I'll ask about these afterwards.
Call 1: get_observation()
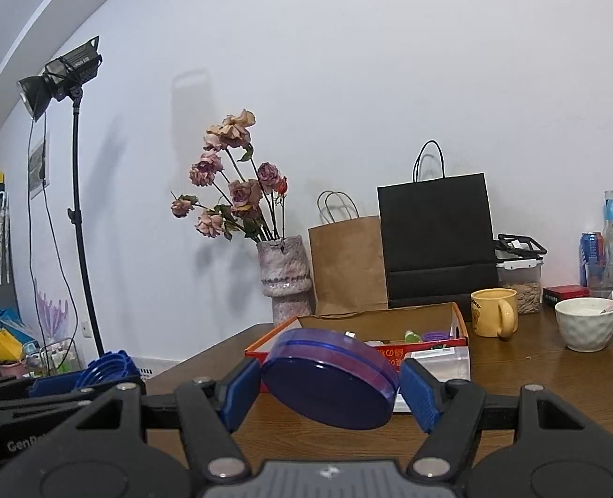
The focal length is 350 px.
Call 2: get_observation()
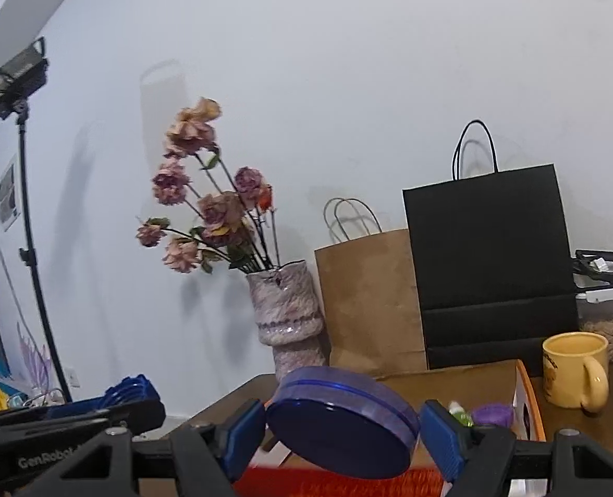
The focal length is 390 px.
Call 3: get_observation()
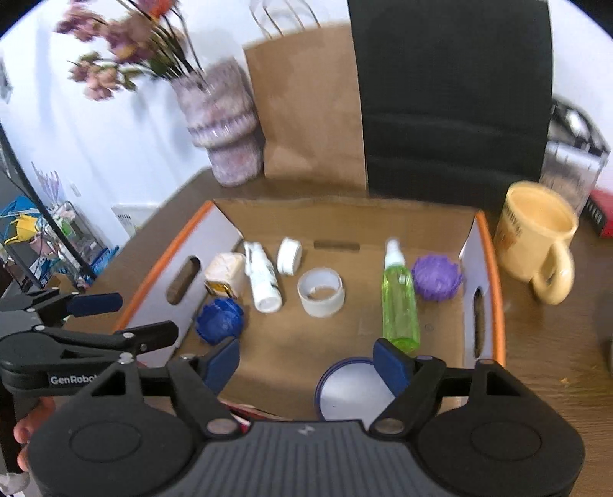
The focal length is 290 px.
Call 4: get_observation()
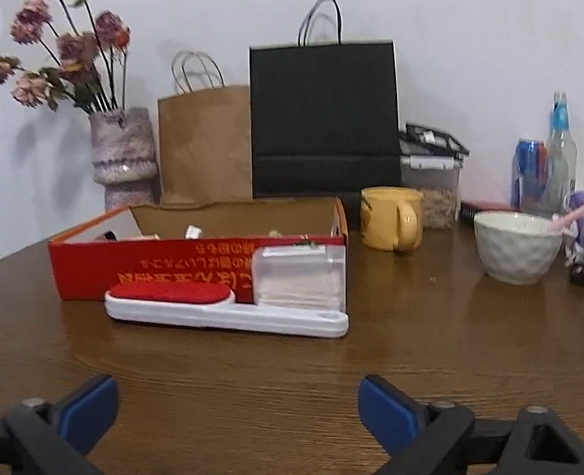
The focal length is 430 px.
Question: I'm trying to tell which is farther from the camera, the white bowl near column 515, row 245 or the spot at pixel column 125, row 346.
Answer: The white bowl near column 515, row 245.

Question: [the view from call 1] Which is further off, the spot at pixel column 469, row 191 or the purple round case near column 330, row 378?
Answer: The spot at pixel column 469, row 191.

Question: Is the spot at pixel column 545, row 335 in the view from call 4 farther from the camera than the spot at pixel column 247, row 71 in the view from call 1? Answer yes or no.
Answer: No.

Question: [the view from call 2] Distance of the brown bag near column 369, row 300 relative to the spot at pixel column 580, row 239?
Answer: 0.406 m.

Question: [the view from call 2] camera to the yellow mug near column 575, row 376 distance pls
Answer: 0.372 m.

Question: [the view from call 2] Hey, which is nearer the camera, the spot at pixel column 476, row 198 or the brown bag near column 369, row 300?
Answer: The spot at pixel column 476, row 198.

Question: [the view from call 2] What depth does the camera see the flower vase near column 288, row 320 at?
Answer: 0.720 m.

